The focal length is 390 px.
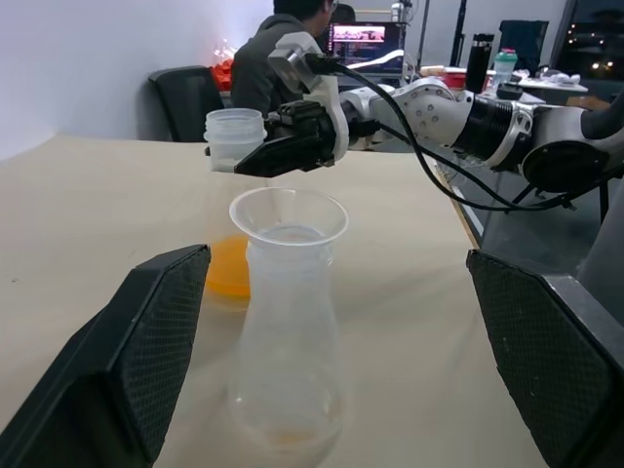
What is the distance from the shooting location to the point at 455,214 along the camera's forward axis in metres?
0.502

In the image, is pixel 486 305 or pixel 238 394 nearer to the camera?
pixel 486 305

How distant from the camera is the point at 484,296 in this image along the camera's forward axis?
9.3 cm

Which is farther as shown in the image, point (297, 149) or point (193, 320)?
point (297, 149)

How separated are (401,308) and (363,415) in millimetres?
114

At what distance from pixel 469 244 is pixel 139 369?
0.421 meters

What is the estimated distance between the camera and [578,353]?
2.42 inches

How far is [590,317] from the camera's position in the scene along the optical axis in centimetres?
6.3

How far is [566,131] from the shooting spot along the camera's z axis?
1.064 ft

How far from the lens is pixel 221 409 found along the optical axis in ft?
0.789

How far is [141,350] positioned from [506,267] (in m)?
0.074

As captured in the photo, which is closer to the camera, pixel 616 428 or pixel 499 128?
pixel 616 428

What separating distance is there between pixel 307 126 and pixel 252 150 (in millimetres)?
54

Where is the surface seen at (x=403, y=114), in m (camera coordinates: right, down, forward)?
(0.083, -0.108, 0.340)

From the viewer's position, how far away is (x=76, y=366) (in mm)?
56

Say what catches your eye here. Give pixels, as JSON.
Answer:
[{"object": "small clear funnel", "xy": [290, 215]}]

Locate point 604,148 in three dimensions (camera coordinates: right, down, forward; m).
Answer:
(0.246, -0.073, 0.313)

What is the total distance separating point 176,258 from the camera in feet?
0.272
